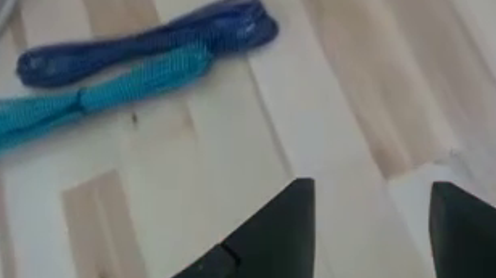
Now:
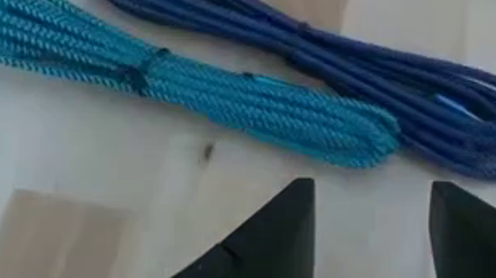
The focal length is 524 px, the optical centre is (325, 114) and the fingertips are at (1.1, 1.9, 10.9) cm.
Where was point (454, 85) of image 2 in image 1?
[220, 11]
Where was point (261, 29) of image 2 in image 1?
[122, 49]
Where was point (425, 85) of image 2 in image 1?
[207, 20]
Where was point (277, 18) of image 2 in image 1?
[127, 38]
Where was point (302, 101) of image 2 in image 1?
[157, 64]
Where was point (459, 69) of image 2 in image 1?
[220, 2]
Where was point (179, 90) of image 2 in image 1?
[101, 98]
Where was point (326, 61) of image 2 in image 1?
[157, 41]
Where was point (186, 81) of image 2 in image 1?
[101, 93]
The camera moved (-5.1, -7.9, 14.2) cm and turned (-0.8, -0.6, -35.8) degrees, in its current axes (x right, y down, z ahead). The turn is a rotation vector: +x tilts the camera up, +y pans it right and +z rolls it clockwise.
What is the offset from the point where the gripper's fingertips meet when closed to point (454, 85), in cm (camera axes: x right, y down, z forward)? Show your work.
Same point in image 1: (220, 11)
Lens distortion: small
Corrected for the turn = (220, 11) rotated by (0.8, 0.6, 35.8) degrees = (307, -36)
Parallax in x = 307 - 454 = -147 px
Pixels from centre = 307 - 325 = -18 px
Depth = (focal length · move right - pixels from centre · move ahead) / parallax = (524 · (-5.1) - (-18) · 14.2) / (-147) = (-2672.4 - (-255.6)) / (-147) = -2416.8 / (-147) = 16.4 cm
Right of the camera = (x - centre x) · depth / focal length = (454 - 325) · 16.4 / 524 = 4.0 cm
Down from the camera = (y - centre y) · depth / focal length = (85 - 114) · 16.4 / 524 = -0.9 cm
Offset = (right, down, depth) - fingertips = (4.0, -0.9, 16.4) - (1.1, 1.9, 10.9) = (2.9, -2.8, 5.5) cm
Would the fingertips close on that exact spot? no
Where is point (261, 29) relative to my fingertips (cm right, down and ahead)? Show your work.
Same point in image 1: (122, 49)
Lens distortion: small
Corrected for the turn = (122, 49) rotated by (0.8, 0.6, 35.8) degrees = (206, -63)
Parallax in y = -63 - 29 = -92 px
Pixels from centre = -63 - 114 = -177 px
Depth = (focal length · move down - pixels from centre · move ahead) / parallax = (524 · (-7.9) - (-177) · 14.2) / (-92) = (-4139.6 - (-2513.4)) / (-92) = -1626.2 / (-92) = 17.7 cm
Right of the camera = (x - centre x) · depth / focal length = (261 - 325) · 17.7 / 524 = -2.2 cm
Down from the camera = (y - centre y) · depth / focal length = (29 - 114) · 17.7 / 524 = -2.9 cm
Offset = (right, down, depth) - fingertips = (-2.2, -2.9, 17.7) - (1.1, 1.9, 10.9) = (-3.3, -4.8, 6.8) cm
Would the fingertips close on that exact spot? no
